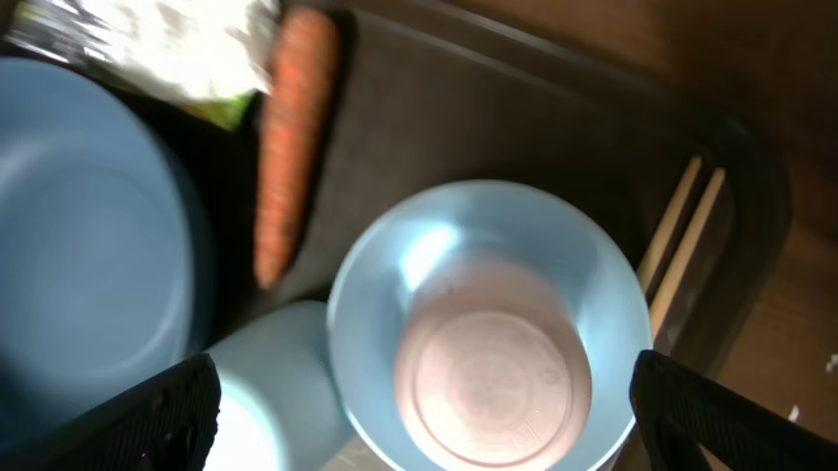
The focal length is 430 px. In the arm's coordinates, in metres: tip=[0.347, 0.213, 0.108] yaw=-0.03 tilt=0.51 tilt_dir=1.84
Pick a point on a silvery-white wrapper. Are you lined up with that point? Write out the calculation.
Silvery-white wrapper: pixel (185, 47)
Where the gripper would land: (429, 362)
Offset right in the picture ≈ -0.130 m
Offset up in the picture ≈ 0.132 m
Picture right, in the arm's axes = (cos(yaw), sin(yaw)) = (cos(-0.03), sin(-0.03)) = (1.000, -0.030)
Picture up, in the arm's axes = (-sin(yaw), cos(yaw)) = (0.030, 1.000)
Move = offset right · picture right + offset up · picture up = -0.130 · (1.000, -0.030) + 0.132 · (0.030, 1.000) = (-0.126, 0.136) m
Goal = tip + move = (0.347, 0.213) + (-0.126, 0.136) = (0.221, 0.349) m
Distance to move = √((-0.126)² + 0.136²) = 0.185 m
Lined up (within 0.02 m)? 0.185 ≥ 0.02, so no
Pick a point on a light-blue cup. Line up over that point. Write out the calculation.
Light-blue cup: pixel (502, 217)
Where the gripper would land: (429, 362)
Offset right in the picture ≈ 0.022 m
Offset up in the picture ≈ 0.045 m
Picture right, in the arm's axes = (cos(yaw), sin(yaw)) = (cos(-0.03), sin(-0.03)) = (1.000, -0.030)
Picture up, in the arm's axes = (-sin(yaw), cos(yaw)) = (0.030, 1.000)
Move = offset right · picture right + offset up · picture up = 0.022 · (1.000, -0.030) + 0.045 · (0.030, 1.000) = (0.023, 0.044) m
Goal = tip + move = (0.347, 0.213) + (0.023, 0.044) = (0.370, 0.257) m
Distance to move = √(0.023² + 0.044²) = 0.050 m
Lined up to begin with (within 0.02 m)? 0.050 ≥ 0.02, so no
